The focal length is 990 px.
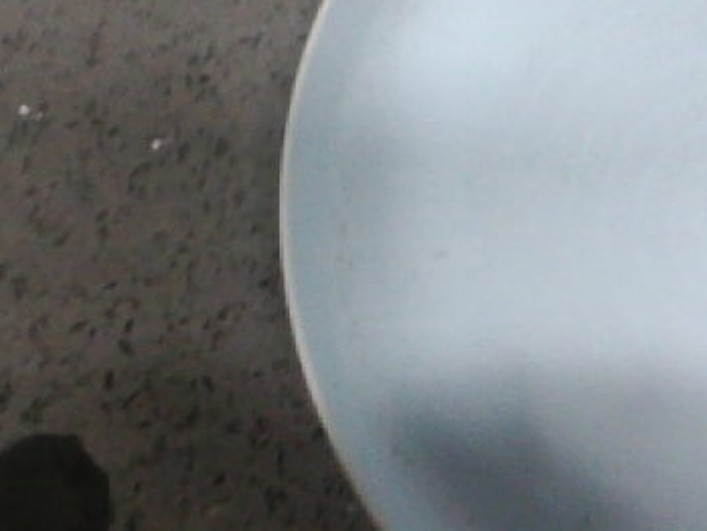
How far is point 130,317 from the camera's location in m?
0.19

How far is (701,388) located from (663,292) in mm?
20

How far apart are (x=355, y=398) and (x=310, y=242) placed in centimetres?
2.8

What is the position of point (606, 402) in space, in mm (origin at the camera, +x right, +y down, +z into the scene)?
(49, 27, 191)

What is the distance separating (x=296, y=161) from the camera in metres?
0.17

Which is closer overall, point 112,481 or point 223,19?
point 112,481

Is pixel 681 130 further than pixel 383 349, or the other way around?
pixel 681 130

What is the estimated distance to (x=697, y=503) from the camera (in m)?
0.19

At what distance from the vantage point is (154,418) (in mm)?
186

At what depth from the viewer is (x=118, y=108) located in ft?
0.65

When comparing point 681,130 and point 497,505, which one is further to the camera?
point 681,130

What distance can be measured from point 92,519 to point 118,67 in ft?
0.39

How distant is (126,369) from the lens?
0.615 feet

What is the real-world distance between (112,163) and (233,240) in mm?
28

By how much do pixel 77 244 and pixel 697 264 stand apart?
4.79 inches

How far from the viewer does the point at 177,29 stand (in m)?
0.20

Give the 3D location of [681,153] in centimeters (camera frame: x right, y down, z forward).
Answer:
(6.8, -2.3, 20.3)

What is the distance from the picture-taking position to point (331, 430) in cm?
16.4

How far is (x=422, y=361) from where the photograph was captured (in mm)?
186

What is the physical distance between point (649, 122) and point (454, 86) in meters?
0.04

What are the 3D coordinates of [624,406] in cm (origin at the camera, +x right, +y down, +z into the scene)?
(5.3, 2.7, 19.1)
